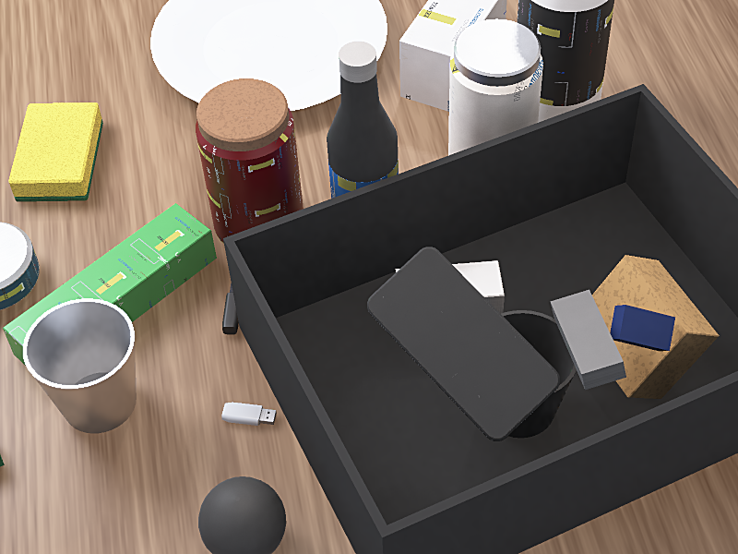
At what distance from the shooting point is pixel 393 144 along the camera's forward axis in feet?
3.583

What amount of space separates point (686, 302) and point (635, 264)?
5.2 centimetres

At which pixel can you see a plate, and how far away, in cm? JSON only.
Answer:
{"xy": [263, 43], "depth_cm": 138.6}

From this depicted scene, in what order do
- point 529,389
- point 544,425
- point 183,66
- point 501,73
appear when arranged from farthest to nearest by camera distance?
point 183,66 → point 501,73 → point 544,425 → point 529,389

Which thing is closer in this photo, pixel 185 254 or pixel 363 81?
pixel 363 81

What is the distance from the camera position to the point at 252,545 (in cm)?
96.6

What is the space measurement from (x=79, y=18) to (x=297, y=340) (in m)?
0.513

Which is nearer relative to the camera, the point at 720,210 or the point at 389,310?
the point at 389,310

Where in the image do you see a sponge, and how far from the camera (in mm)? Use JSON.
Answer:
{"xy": [56, 152], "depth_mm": 1259}

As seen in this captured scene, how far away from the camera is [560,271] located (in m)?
1.177

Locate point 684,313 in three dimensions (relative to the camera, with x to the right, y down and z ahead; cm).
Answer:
(25.2, 2.9, 104.7)

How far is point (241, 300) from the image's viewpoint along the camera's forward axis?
108.9 cm

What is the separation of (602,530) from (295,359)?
275 millimetres

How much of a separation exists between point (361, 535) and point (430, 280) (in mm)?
203

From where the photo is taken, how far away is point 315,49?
4.519 ft

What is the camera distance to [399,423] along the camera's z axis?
1081 mm

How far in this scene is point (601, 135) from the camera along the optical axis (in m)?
1.173

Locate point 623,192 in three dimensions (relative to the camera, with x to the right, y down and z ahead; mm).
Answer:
(240, -80, 1235)

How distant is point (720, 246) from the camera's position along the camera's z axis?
112.2 centimetres
